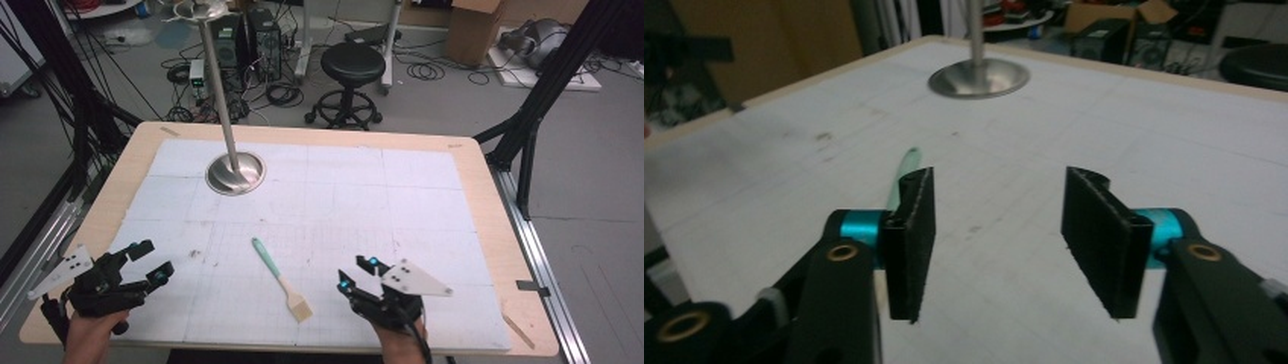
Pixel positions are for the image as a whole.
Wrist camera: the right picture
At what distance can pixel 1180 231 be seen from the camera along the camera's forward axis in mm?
73

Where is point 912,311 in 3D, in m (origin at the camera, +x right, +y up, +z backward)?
(-0.012, -0.029, -0.074)

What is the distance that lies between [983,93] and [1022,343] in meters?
0.323

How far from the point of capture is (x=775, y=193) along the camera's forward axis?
0.305 m

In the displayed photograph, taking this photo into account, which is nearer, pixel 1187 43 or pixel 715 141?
pixel 715 141

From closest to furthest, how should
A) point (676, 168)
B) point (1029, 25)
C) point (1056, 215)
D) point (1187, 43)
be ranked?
1. point (1056, 215)
2. point (676, 168)
3. point (1187, 43)
4. point (1029, 25)

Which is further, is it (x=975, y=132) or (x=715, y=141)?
(x=715, y=141)

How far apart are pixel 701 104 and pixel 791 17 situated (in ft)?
2.633

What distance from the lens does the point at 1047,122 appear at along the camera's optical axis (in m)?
0.366

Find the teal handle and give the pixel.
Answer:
(904, 170)

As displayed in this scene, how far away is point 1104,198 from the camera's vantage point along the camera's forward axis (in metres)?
0.078

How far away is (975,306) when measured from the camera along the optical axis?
197 mm

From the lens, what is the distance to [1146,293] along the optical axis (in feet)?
0.638

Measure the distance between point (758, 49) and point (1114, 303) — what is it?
6.562ft

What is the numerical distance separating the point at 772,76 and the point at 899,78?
5.084 feet

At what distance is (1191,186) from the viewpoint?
0.869 feet

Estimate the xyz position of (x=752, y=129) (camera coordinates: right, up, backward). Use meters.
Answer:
(-0.271, 0.066, -0.418)

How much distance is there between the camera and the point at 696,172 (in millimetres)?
349
